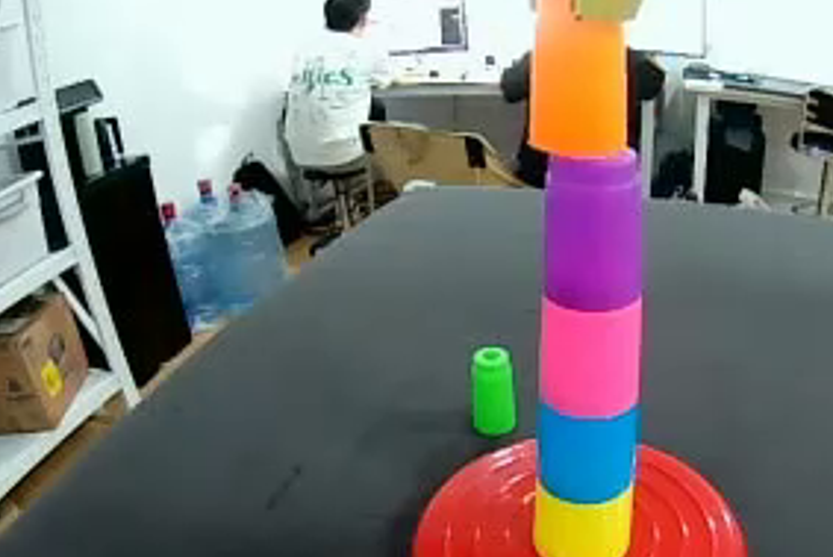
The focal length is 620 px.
Q1. Give me the width of the pink cylinder @ (x=593, y=349), please.
A1. 3.6 cm

Q2. would the purple cylinder @ (x=593, y=195) be more than 7 cm across
Reply YES or NO.
A2. NO

Q3. From the camera, how far is the purple cylinder @ (x=593, y=195)?
A3. 19.2 cm

